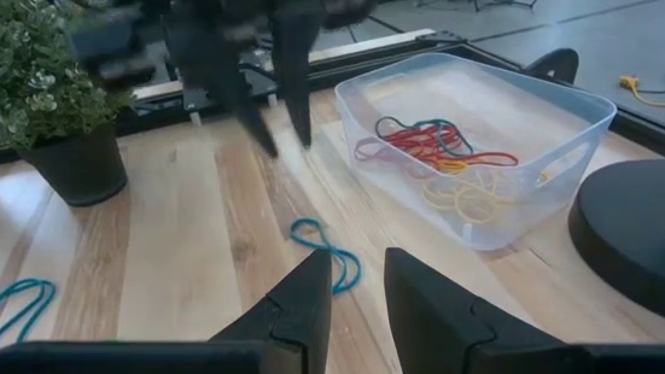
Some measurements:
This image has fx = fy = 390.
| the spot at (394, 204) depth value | 351 millimeters |
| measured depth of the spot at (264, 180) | 400 millimeters |
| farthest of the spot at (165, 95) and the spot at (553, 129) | The spot at (165, 95) |
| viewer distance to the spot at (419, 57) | 605 millimeters |
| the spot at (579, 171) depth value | 305 millimeters |
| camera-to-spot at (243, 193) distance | 386 millimeters |
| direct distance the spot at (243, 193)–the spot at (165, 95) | 277 millimeters |
